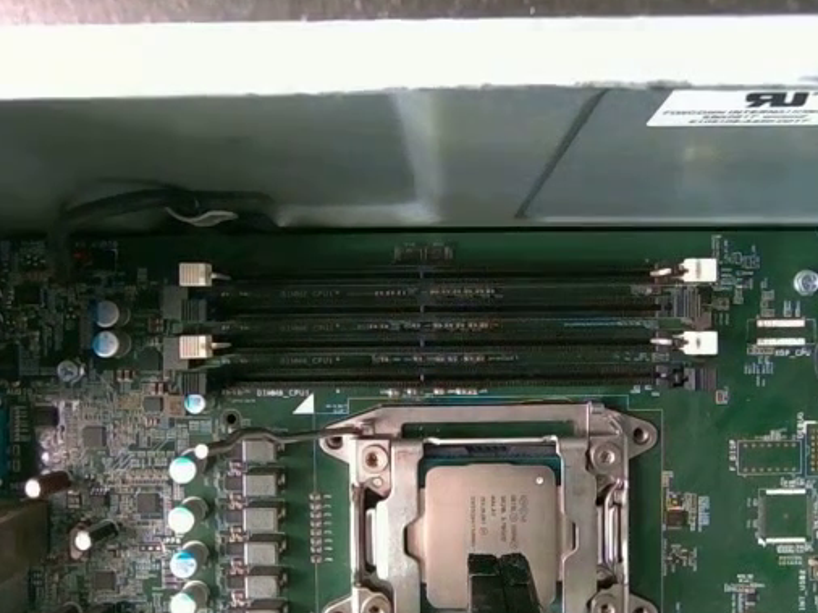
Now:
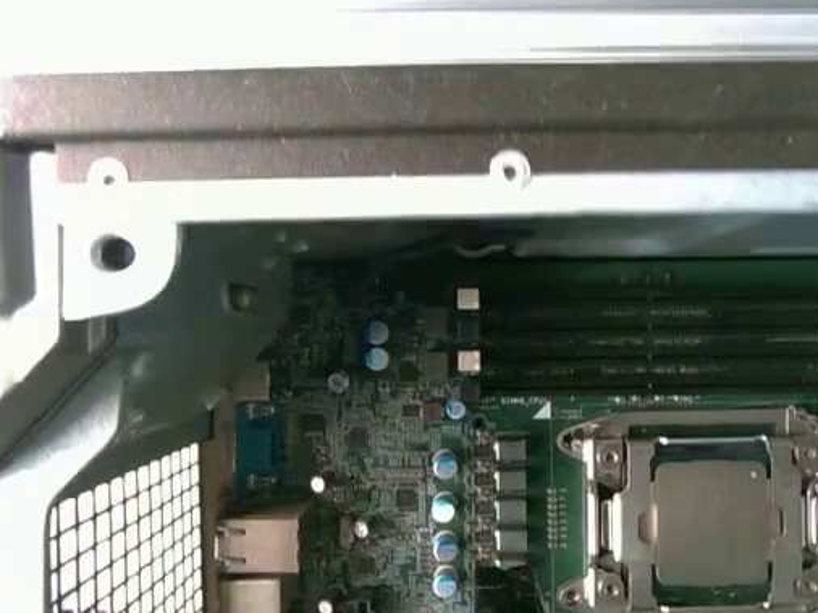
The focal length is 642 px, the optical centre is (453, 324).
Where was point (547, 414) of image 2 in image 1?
[309, 409]
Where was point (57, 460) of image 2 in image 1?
out of view
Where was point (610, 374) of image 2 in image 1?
[381, 363]
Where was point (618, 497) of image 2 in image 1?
[382, 505]
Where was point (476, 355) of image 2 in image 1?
[202, 339]
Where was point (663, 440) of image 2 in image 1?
[435, 440]
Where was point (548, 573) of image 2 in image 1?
[312, 591]
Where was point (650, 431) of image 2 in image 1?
[427, 429]
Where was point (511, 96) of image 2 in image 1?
out of view
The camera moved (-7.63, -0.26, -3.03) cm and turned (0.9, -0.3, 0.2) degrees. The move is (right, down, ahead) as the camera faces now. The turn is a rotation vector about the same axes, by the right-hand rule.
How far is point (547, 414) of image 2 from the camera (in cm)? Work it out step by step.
Same point in image 1: (309, 409)
Lens distortion: small
With the camera's turn undone = (309, 409) rotated by (-0.9, 0.3, -0.2) degrees = (313, 420)
Shift in x = 313 − 547 = -234 px
Pixels from centre = 313 − 453 = -140 px
Depth = (focal length × move right − pixels from centre × move ahead) / shift = (642 × (-7.63) − (-140) × (-3.03)) / (-234) = (-4898.46 − 424.2) / (-234) = -5322.66 / (-234) = 22.7 cm
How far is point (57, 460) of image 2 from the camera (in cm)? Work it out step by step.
Same point in image 1: out of view, so can't triangulate
Depth ≈ 9.4 cm
